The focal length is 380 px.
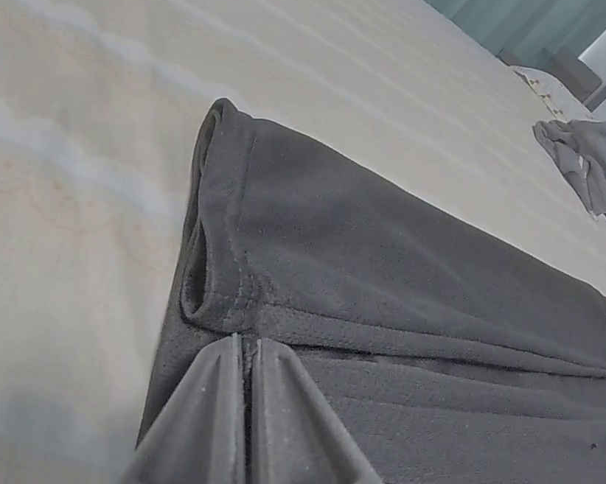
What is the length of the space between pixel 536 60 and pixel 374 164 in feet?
6.678

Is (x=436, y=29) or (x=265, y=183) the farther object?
(x=436, y=29)

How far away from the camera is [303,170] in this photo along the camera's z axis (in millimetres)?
153

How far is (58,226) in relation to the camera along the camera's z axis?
0.098 m

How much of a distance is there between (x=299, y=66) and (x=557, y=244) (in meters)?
0.341

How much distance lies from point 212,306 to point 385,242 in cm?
8.8

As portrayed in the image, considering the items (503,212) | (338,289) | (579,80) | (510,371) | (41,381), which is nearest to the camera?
(41,381)

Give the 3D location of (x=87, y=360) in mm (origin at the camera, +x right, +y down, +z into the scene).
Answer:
(-53, 32, 88)

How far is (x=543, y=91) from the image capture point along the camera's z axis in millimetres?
1235

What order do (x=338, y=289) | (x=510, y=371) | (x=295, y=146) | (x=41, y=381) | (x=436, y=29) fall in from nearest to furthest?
(x=41, y=381) → (x=338, y=289) → (x=295, y=146) → (x=510, y=371) → (x=436, y=29)

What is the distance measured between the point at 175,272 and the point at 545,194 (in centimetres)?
50.9

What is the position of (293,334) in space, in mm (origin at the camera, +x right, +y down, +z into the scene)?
(-3, 27, 115)

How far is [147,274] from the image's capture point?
110mm

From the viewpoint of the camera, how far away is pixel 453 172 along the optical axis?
11.95 inches

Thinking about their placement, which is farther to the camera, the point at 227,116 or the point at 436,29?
the point at 436,29

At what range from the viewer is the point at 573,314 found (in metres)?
0.268

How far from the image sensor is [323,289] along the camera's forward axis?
5.03 inches

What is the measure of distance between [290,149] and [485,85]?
2.195 ft

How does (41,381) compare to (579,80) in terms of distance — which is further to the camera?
(579,80)

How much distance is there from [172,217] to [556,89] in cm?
156.2

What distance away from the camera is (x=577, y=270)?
390 millimetres

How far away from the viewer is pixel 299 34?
0.279m

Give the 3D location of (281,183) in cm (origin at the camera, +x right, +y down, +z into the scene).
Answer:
(-0.8, -2.2, 14.2)
